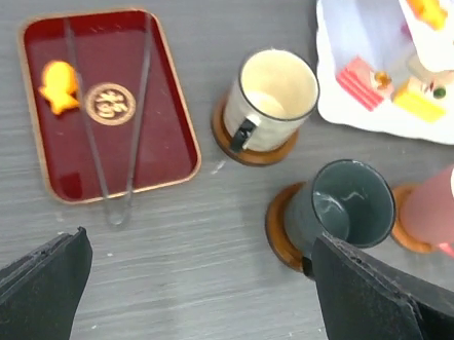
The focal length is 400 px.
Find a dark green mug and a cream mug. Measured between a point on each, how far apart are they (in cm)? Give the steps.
Dark green mug: pixel (347, 201), depth ≈ 43.2 cm
Cream mug: pixel (274, 93), depth ≈ 47.0 cm
Difference in the image plane ≈ 14.5 cm
Depth difference = 47.0 - 43.2 = 3.8 cm
Total distance = √(difference in the image plane² + depth difference²) = √(14.5² + 3.8²) = 15.0 cm
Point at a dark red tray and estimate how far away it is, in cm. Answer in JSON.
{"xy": [110, 39], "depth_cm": 50.0}
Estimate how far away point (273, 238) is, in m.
0.449
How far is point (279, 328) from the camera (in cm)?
42.9
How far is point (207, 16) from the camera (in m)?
0.546
